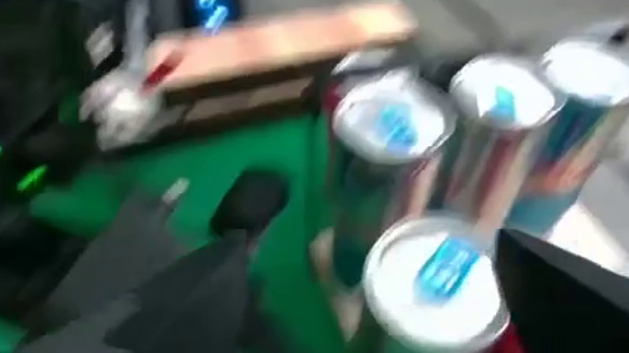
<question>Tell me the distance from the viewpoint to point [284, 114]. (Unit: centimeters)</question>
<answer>Roughly 46.9 centimeters.</answer>
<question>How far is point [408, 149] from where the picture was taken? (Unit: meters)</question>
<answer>It's 0.204 meters away.</answer>
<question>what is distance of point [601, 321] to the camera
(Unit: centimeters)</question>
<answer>Depth: 7.1 centimeters.</answer>
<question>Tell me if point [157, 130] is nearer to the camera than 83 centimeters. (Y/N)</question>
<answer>Y</answer>
